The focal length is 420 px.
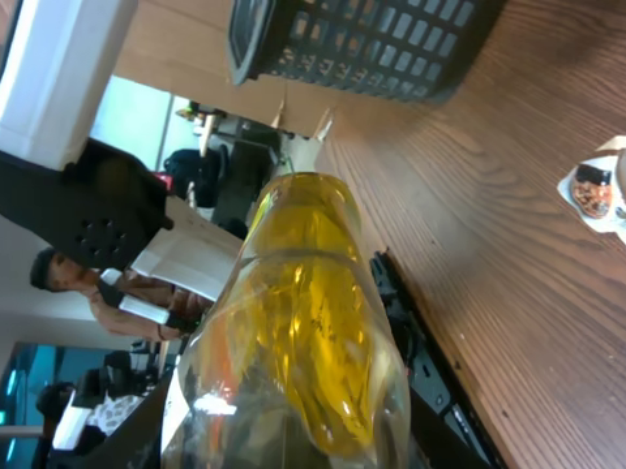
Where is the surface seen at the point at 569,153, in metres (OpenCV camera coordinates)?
(0.237, -0.075, 0.397)

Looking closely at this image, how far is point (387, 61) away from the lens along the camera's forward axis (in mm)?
497

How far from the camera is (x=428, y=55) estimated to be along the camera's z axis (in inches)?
19.97

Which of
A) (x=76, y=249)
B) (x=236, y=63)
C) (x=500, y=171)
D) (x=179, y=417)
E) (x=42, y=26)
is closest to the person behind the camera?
(x=179, y=417)

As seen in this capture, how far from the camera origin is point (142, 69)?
2.440 feet

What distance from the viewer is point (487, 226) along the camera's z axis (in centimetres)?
47.1

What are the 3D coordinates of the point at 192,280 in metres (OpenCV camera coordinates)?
(-0.108, 0.041, 0.374)

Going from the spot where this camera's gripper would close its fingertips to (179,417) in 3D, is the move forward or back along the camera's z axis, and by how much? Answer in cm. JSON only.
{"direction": "back", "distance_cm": 2.0}

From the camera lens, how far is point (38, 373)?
14.705 feet

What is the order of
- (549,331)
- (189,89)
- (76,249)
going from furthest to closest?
(189,89), (549,331), (76,249)

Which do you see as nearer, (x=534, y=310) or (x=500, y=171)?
(x=534, y=310)

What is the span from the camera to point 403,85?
0.528 m

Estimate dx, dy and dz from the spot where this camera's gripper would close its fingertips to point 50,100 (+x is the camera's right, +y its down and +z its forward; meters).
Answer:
(-0.166, -0.121, 0.169)

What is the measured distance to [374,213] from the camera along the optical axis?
27.40 inches

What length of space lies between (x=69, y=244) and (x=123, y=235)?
39 mm

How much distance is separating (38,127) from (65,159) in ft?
0.087

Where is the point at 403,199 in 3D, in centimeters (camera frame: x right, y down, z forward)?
(13.3, -5.1, 62.7)

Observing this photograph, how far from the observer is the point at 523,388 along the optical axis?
394mm

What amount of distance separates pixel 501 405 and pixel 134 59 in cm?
75.6

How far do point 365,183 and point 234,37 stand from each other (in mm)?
317

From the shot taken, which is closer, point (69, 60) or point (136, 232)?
point (69, 60)

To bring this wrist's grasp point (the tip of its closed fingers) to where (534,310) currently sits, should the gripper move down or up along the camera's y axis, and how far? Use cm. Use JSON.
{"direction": "down", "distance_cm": 3.6}

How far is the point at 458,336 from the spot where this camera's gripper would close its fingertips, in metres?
0.426

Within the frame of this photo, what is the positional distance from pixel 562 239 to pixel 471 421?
20.4cm

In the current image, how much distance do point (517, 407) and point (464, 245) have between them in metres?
0.179

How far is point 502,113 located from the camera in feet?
1.573

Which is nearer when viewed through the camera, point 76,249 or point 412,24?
point 76,249
